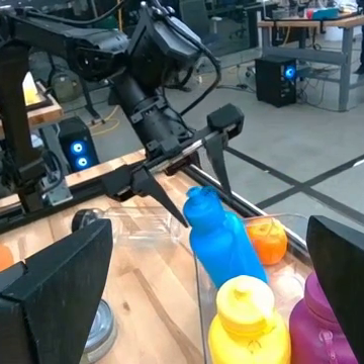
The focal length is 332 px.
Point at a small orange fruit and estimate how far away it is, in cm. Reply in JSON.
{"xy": [268, 239], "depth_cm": 52.3}
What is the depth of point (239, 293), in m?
0.29
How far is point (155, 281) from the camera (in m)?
0.55
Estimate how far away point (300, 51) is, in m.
3.23
